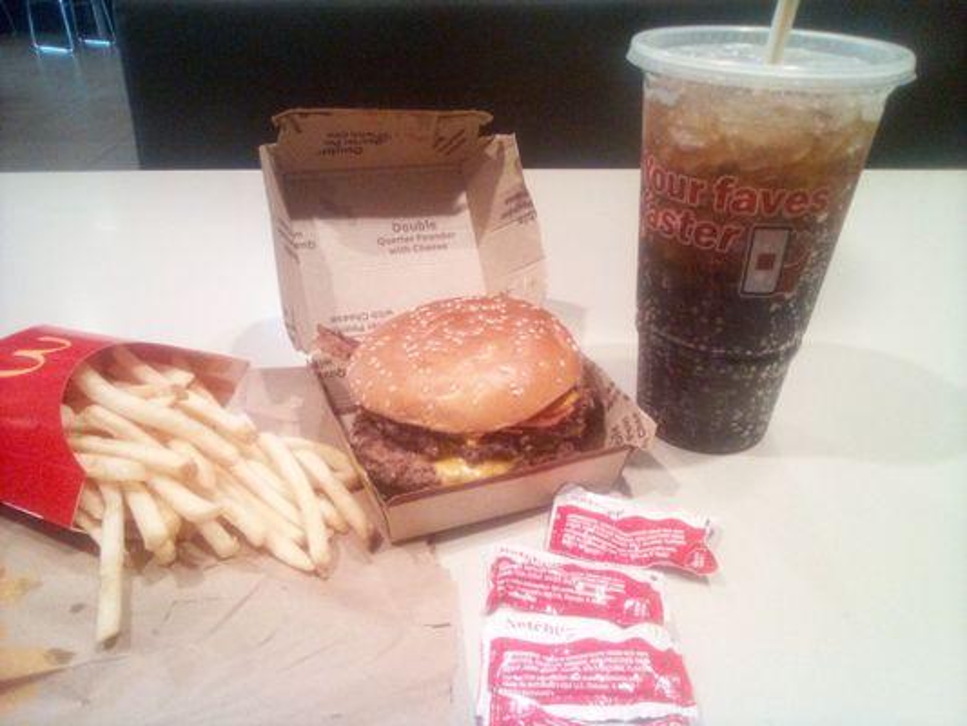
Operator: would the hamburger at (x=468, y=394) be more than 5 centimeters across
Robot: yep
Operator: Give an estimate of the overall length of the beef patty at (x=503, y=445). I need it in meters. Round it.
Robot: Probably 0.10 meters.
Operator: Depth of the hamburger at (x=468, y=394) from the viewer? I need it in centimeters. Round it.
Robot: Approximately 42 centimeters.
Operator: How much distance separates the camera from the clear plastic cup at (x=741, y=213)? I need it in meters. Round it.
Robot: Maybe 0.40 meters.
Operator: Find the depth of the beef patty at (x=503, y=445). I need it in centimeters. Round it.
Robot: Maybe 43 centimeters.
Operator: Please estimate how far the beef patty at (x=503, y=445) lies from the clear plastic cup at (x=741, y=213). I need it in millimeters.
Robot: Straight line: 129 millimeters.
